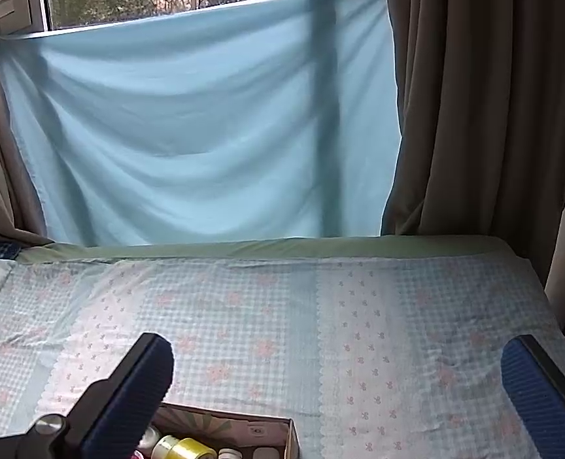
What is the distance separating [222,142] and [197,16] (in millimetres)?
382

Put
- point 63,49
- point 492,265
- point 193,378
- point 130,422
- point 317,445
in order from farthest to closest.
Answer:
point 63,49
point 492,265
point 193,378
point 317,445
point 130,422

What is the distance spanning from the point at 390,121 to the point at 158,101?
0.680 meters

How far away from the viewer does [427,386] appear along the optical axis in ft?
2.150

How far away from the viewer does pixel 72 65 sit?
3.484ft

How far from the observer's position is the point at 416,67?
2.541 ft

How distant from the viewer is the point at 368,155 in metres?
1.147

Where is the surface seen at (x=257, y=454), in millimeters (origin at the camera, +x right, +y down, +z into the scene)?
(-51, 369, 586)

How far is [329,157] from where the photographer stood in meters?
1.158

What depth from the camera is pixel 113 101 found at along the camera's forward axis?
3.677 ft

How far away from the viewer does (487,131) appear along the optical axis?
2.765ft

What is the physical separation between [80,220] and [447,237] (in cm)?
126.6

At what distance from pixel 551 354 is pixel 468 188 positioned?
474 millimetres

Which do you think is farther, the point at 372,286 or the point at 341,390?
the point at 372,286

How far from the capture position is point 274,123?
3.662ft

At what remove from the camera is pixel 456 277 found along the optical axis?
2.830 ft

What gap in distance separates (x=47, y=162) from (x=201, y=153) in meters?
0.618

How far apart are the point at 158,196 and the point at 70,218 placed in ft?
1.389

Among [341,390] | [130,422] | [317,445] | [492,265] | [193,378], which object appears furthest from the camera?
[492,265]

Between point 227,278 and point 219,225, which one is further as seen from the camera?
point 219,225

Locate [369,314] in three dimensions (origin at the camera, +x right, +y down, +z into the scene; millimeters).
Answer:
(182, 180, 819)

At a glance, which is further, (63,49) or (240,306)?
(63,49)

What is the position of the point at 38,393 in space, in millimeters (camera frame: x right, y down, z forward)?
(-553, 358, 714)
